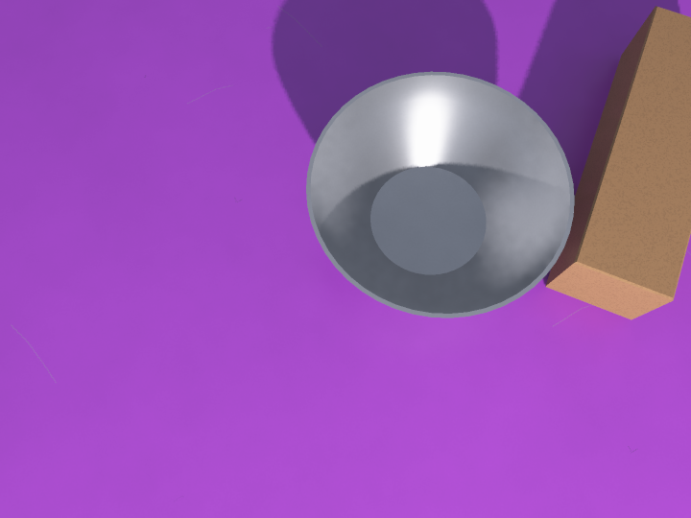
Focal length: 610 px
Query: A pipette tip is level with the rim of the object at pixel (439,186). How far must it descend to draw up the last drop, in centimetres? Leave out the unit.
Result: 4
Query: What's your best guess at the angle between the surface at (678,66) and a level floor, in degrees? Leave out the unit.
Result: 0
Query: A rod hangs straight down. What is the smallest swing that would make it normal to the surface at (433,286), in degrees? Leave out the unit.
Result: 51
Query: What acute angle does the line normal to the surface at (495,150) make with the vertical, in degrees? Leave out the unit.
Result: 53
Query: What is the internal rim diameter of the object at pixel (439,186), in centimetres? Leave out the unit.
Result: 11
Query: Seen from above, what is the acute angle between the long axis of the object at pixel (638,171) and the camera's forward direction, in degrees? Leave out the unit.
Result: 23
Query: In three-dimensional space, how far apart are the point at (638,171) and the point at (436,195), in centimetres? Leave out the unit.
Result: 9
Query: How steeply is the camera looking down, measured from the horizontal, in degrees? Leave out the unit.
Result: 73
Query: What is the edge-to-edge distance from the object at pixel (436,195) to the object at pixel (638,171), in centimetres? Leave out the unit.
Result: 1
